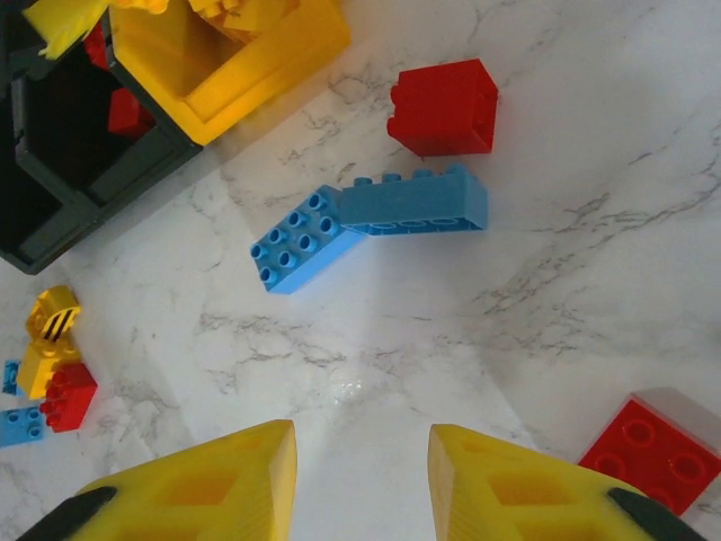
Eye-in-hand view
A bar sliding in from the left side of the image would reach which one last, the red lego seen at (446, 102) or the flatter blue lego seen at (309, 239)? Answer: the red lego
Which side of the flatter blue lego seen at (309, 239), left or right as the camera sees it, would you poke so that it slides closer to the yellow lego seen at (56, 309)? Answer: right
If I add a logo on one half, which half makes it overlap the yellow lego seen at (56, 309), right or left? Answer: left
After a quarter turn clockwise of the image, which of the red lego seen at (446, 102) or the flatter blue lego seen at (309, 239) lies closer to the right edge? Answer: the red lego
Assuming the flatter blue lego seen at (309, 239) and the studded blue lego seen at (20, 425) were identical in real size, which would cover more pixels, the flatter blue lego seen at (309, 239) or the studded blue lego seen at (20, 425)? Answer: the flatter blue lego
